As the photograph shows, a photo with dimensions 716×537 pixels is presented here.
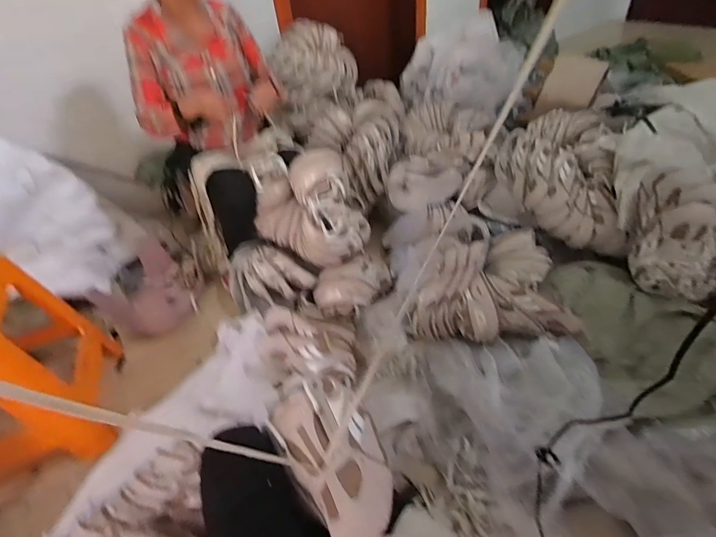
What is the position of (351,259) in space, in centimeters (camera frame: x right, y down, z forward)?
(-1.9, -2.6, 110.6)

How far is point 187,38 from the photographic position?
3.494 ft

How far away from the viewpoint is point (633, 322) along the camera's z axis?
0.970 metres

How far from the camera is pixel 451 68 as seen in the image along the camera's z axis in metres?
1.991

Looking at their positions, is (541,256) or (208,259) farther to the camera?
(208,259)

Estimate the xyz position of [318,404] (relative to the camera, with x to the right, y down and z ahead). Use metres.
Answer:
(-0.056, 0.194, 0.543)

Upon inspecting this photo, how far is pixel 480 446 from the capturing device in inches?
33.00

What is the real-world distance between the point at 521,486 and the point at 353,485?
0.506 metres

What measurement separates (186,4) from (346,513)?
1230 millimetres

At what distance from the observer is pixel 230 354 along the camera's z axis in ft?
3.592

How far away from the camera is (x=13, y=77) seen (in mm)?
1414

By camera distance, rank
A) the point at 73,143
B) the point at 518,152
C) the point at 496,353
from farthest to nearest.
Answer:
the point at 73,143 → the point at 518,152 → the point at 496,353

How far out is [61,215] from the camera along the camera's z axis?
4.296ft

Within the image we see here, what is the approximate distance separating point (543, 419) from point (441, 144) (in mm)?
1058

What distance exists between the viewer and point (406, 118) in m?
1.718

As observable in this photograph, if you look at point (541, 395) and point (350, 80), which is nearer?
point (541, 395)

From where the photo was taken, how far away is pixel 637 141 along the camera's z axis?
3.889ft

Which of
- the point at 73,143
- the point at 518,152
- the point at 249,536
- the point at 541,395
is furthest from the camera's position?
the point at 73,143

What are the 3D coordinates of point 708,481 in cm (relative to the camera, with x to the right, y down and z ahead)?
(63.7, 38.7, 69.0)

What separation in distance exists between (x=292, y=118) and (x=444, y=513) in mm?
1466

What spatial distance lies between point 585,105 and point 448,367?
45.98 inches

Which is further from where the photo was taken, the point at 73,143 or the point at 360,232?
the point at 73,143

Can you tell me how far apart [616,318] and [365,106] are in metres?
1.119
